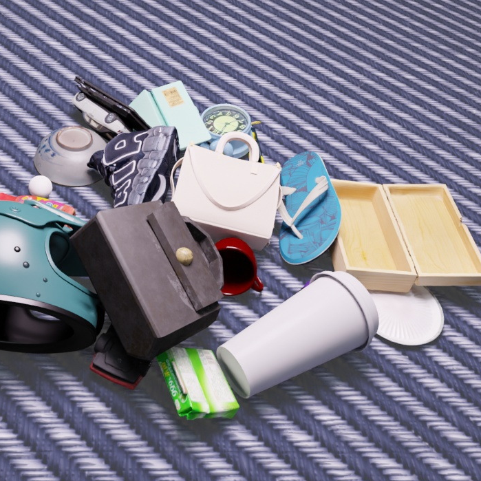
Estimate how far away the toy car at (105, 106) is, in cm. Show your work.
Opposite edges: (74, 81), (150, 127)
Real size across the line of sight ≈ 17.1 cm
Size in the image = √((150 − 74)² + (127 − 81)²) = 89 px
Focal length ≈ 630 px
Depth = focal length × real size ÷ size in the image = 630 × 17.1 ÷ 89 = 121.0 cm
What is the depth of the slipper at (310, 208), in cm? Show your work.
Opposite edges: (306, 151), (306, 263)
Real size across the line of sight ≈ 20.2 cm
Size in the image = 263 − 151 = 112 px
Depth = focal length × real size ÷ size in the image = 630 × 20.2 ÷ 112 = 113.6 cm
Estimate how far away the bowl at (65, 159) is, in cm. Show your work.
Opposite edges: (36, 148), (103, 148)
Real size across the line of sight ≈ 12.4 cm
Size in the image = 103 − 36 = 67 px
Depth = focal length × real size ÷ size in the image = 630 × 12.4 ÷ 67 = 116.6 cm
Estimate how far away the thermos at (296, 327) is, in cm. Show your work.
Opposite edges: (217, 361), (371, 296)
Real size across the line of sight ≈ 24.3 cm
Size in the image = √((371 − 217)² + (361 − 296)²) = 167 px
Depth = focal length × real size ÷ size in the image = 630 × 24.3 ÷ 167 = 91.7 cm
